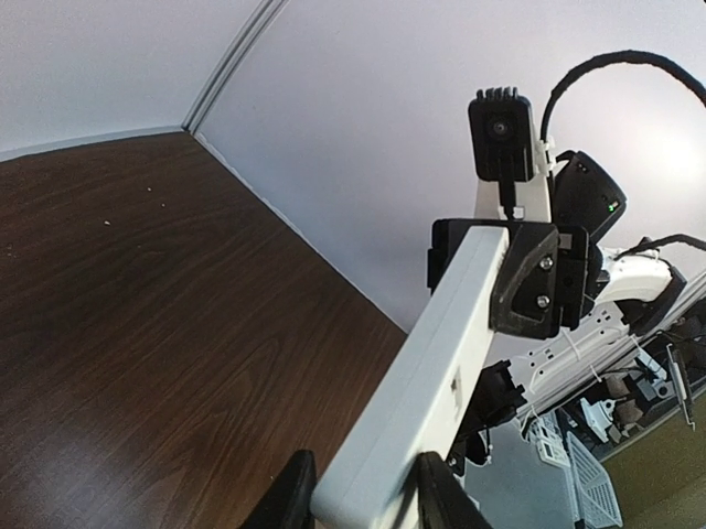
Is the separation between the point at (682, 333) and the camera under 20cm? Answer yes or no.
no
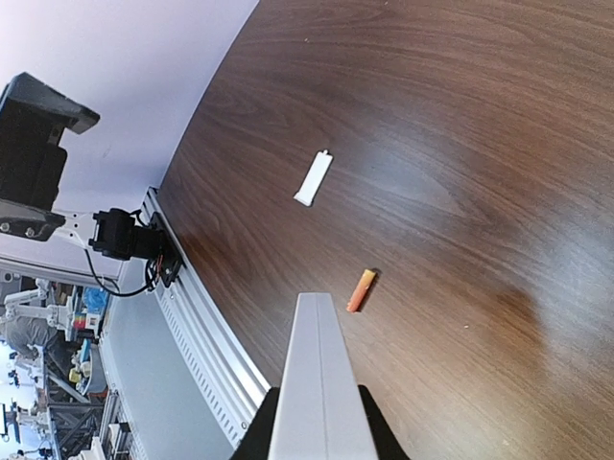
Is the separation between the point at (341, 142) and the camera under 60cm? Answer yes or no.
yes
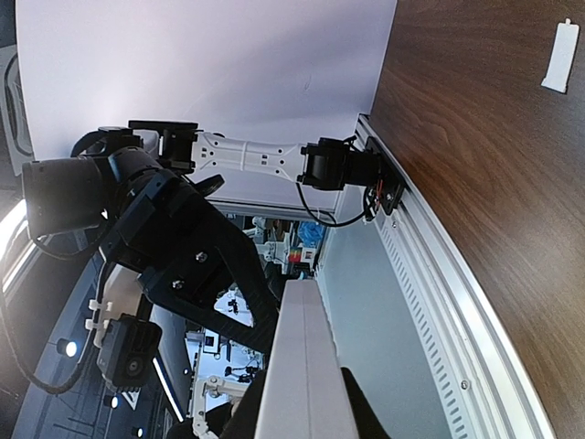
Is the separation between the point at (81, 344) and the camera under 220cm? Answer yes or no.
no
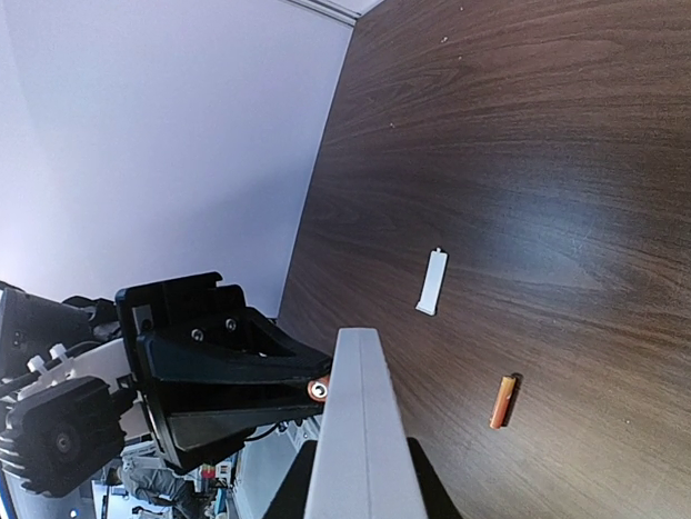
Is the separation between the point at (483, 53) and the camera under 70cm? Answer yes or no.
yes
